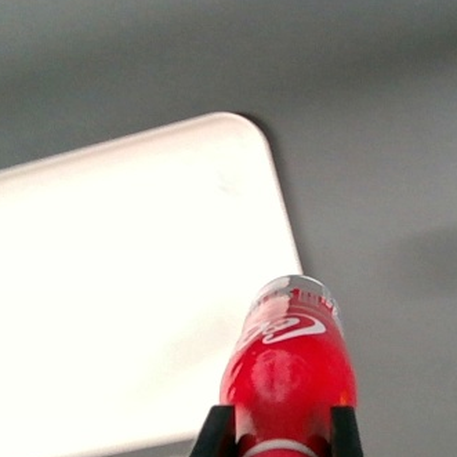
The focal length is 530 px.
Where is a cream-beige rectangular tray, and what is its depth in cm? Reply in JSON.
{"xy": [61, 297], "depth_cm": 45.7}
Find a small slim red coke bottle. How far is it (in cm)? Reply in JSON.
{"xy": [289, 373], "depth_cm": 16.5}
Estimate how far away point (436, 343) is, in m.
0.46
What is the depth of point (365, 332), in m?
0.46
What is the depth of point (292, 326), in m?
0.20
